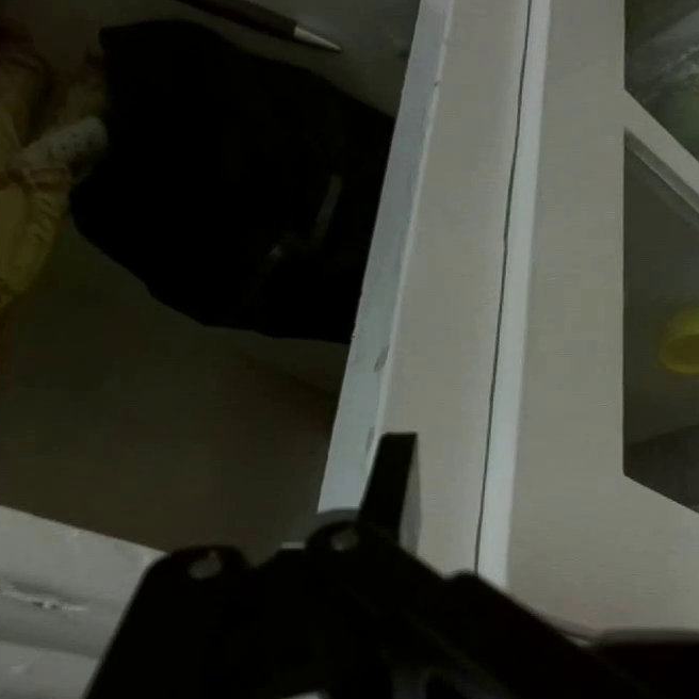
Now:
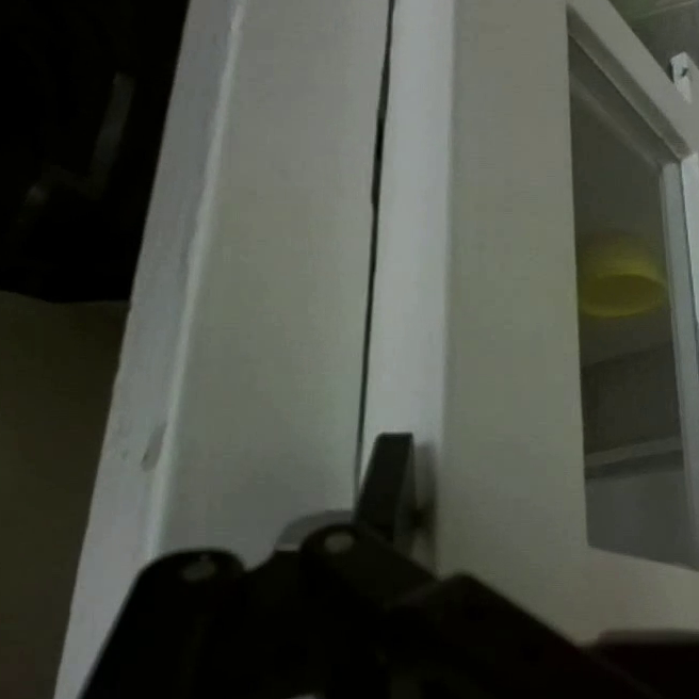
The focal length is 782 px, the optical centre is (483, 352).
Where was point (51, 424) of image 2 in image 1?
[234, 456]
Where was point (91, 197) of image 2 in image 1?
[309, 255]
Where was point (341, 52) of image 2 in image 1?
[488, 150]
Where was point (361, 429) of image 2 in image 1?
[495, 372]
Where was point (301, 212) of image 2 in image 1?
[462, 241]
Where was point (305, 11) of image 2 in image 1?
[467, 126]
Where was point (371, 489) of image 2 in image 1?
on the gripper
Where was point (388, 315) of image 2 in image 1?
[514, 305]
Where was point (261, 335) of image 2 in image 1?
[440, 307]
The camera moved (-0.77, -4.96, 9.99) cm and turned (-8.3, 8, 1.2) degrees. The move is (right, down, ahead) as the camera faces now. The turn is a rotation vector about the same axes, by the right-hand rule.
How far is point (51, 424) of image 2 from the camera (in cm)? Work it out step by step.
In image 1: (234, 456)
Lens distortion: small
Corrected for the turn = (234, 456) rotated by (8.3, -8, -1.2) degrees = (111, 351)
Shift in y = 351 − 424 = -73 px
Pixels from centre = 351 − 352 = -1 px
Depth = (focal length × move down − pixels from centre × move ahead) / shift = (782 × (-4.96) − (-1) × 9.99) / (-73) = (-3878.72 − (-9.99)) / (-73) = -3868.73 / (-73) = 53.0 cm
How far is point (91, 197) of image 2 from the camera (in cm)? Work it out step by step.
In image 1: (309, 255)
Lens distortion: small
Corrected for the turn = (309, 255) rotated by (8.3, -8, -1.2) degrees = (179, 135)
Shift in x = 179 − 91 = 88 px
Pixels from centre = 179 − 483 = -304 px
Depth = (focal length × move right − pixels from centre × move ahead) / shift = (782 × (-0.77) − (-304) × 9.99) / 88 = (-602.14 − (-3036.96)) / 88 = 2434.82 / 88 = 27.7 cm
